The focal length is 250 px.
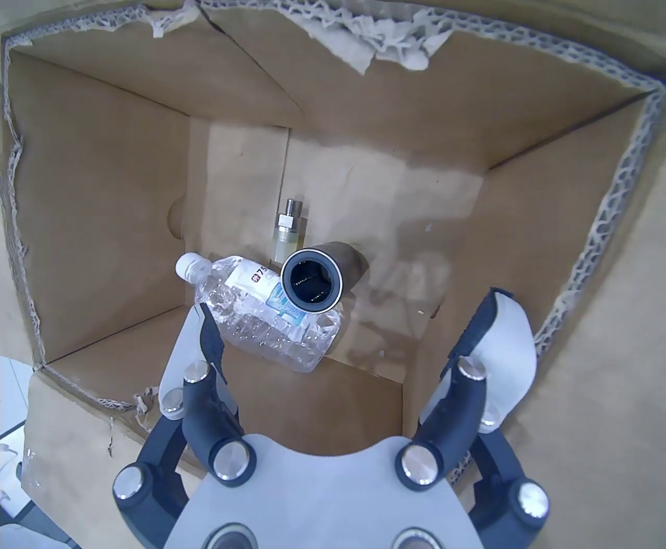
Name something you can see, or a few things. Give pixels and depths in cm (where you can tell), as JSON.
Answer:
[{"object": "small metal fitting", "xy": [286, 230], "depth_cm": 24.3}, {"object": "crumpled clear plastic bottle", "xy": [248, 306]}, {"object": "dark tube", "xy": [317, 278]}, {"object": "open cardboard box", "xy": [104, 157], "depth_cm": 19.8}]

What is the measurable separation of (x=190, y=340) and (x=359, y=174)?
197mm

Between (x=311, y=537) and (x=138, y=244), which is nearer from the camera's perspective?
(x=311, y=537)

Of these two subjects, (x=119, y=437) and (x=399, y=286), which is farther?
(x=399, y=286)

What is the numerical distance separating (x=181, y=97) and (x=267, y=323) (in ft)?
0.697

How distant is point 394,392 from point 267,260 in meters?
0.197

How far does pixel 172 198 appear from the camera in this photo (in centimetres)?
27.3

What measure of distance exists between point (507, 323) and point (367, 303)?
0.621 feet

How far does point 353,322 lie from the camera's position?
0.897 ft

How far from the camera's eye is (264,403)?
0.215m

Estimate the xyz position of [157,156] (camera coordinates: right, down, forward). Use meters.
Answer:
(-0.167, -0.121, 0.242)

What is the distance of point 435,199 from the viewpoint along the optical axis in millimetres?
217

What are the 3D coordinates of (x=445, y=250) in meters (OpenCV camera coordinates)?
(0.110, -0.024, 0.226)

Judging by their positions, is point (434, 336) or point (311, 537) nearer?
point (311, 537)

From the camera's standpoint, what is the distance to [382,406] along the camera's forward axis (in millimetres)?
243

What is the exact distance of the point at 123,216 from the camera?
22.8cm

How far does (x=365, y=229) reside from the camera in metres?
0.243

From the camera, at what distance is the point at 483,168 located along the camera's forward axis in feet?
0.658
